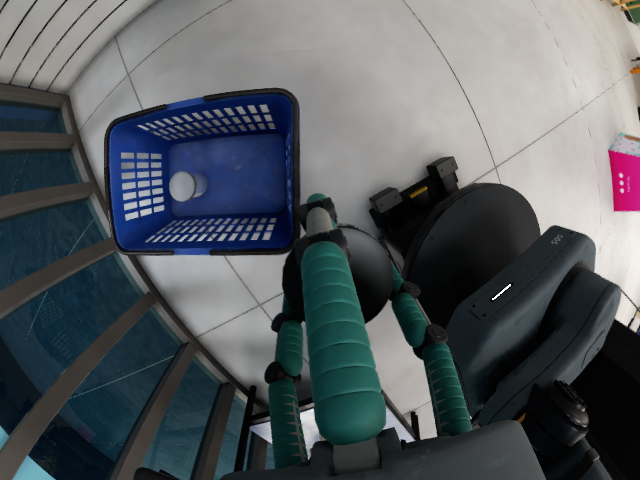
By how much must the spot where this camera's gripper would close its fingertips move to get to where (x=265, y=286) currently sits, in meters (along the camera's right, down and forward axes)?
(-0.172, 0.121, 0.525)

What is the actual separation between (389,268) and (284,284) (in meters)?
0.067

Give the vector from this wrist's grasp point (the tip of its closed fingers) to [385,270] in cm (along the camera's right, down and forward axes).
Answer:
(3.1, 0.2, -2.7)

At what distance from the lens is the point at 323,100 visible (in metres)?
0.574

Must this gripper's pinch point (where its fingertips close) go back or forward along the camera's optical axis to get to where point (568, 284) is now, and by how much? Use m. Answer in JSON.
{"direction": "forward", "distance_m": 0.020}

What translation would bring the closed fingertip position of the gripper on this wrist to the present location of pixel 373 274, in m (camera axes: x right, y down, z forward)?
(0.023, 0.004, -0.027)

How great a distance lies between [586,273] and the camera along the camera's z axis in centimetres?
18.1

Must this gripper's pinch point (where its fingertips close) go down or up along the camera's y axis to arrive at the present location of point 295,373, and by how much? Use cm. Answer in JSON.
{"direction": "down", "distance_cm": 6.0}

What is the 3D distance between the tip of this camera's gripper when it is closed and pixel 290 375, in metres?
0.084

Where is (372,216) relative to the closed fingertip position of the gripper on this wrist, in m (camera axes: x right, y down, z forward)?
(0.134, -0.082, 0.479)

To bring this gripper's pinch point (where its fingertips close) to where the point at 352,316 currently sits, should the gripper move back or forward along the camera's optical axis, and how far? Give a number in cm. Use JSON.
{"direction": "back", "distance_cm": 11.7}

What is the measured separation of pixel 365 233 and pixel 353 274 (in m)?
0.026

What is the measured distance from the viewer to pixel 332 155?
616mm

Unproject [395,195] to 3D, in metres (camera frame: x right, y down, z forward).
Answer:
(0.192, -0.113, 0.591)

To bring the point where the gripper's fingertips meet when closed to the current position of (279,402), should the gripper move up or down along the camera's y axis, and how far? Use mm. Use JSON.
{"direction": "down", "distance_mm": 66}

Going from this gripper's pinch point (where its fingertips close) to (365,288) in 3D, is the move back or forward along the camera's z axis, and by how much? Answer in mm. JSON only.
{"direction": "back", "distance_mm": 25}

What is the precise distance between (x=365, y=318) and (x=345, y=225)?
0.063 metres

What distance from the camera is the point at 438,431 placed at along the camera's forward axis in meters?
0.072

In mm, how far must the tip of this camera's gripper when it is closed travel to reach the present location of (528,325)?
271

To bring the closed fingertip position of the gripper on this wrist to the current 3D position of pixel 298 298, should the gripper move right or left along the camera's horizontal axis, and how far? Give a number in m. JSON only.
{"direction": "left", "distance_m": 0.024}
